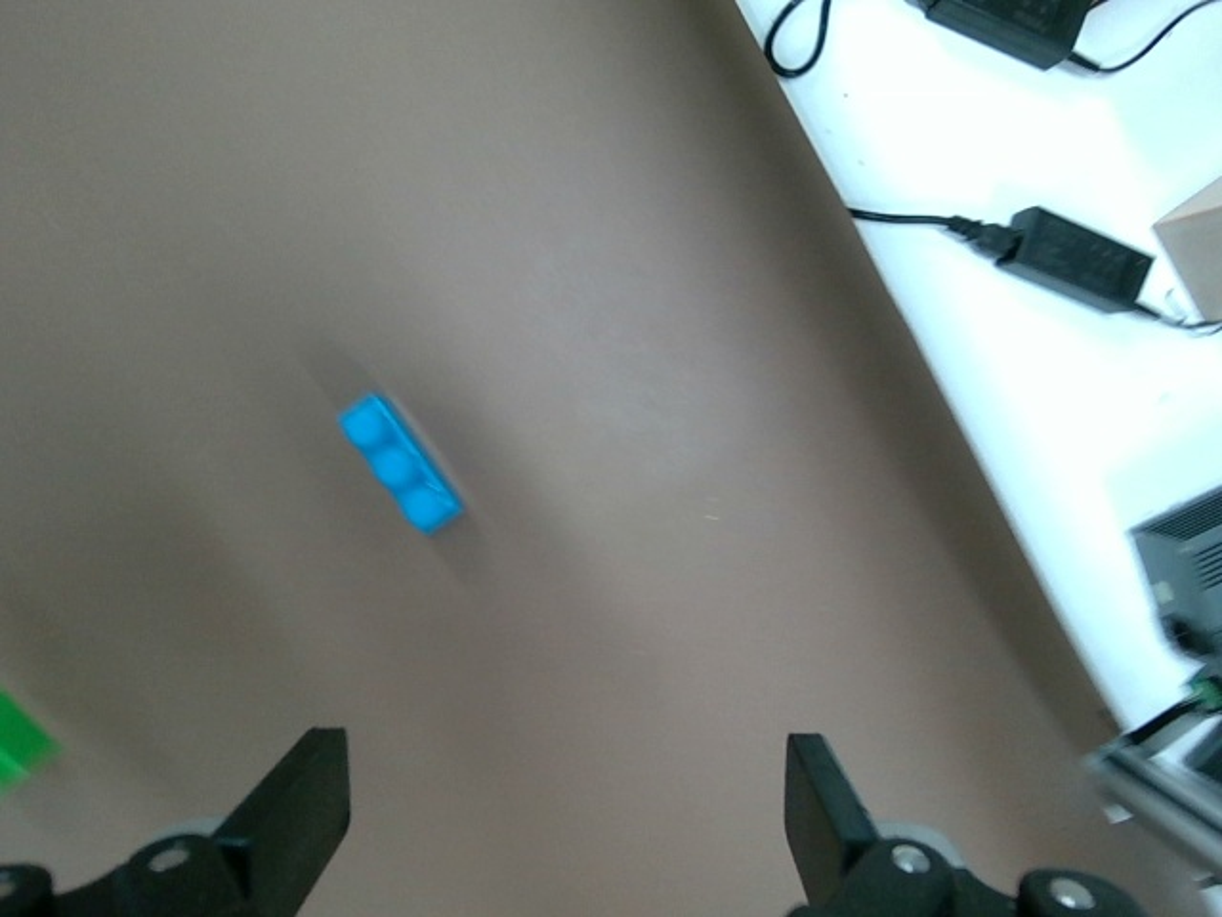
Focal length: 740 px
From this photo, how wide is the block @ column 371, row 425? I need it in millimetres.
35

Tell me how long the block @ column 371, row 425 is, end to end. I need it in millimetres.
100

